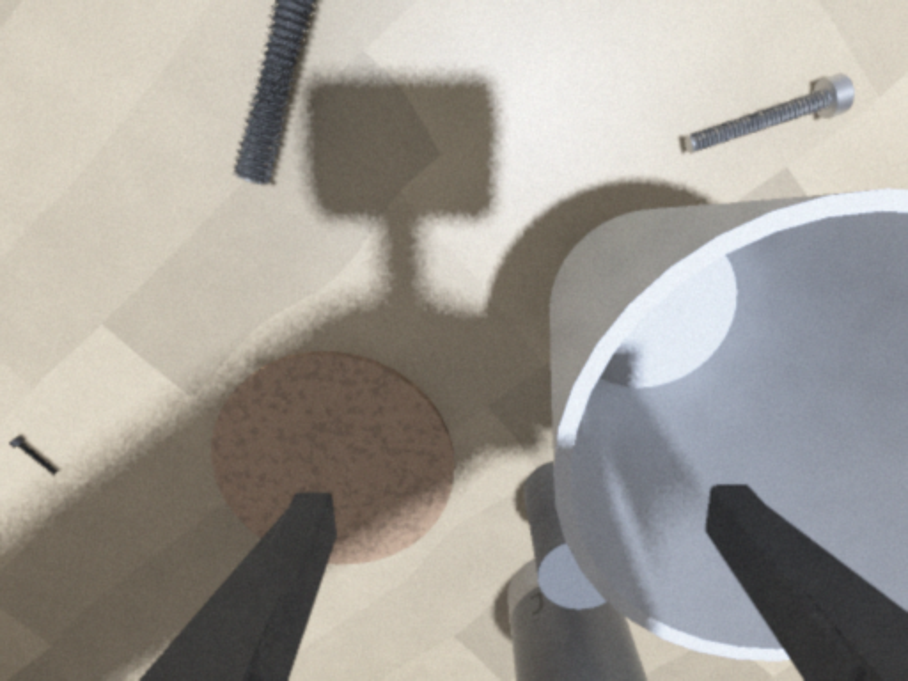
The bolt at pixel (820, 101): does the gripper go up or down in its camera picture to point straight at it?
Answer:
up
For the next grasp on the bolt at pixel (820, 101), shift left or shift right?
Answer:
right
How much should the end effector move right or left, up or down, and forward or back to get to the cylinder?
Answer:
1in to the right, then 2in down, then 2in forward
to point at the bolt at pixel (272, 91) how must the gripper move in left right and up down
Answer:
3in to the left, then 3in up
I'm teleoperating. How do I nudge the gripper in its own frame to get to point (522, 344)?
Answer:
0in to the right, then 0in up, then 3in forward
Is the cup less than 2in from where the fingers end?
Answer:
nope
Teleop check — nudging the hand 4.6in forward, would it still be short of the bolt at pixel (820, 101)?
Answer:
nope
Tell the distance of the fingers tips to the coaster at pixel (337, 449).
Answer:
roughly 4in
